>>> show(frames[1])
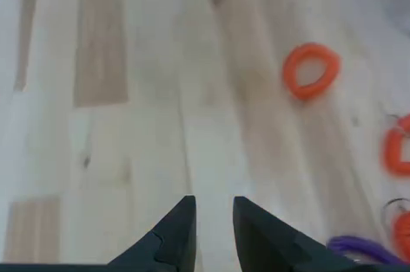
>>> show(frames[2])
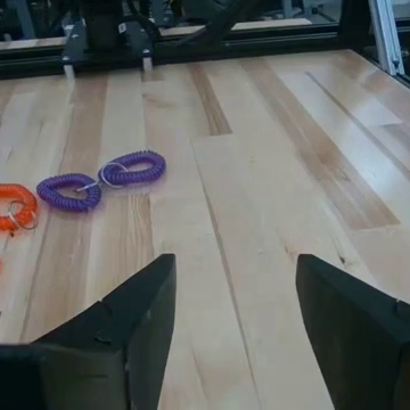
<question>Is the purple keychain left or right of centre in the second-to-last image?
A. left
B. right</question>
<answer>B.</answer>
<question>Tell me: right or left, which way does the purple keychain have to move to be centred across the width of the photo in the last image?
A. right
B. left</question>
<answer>A.</answer>
